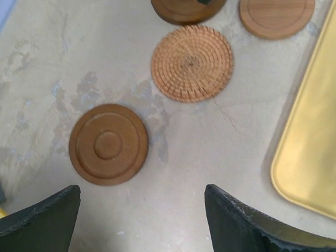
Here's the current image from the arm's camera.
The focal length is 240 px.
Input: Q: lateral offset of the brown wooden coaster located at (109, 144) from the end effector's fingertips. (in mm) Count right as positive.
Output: -51
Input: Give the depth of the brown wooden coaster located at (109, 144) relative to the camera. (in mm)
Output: 321
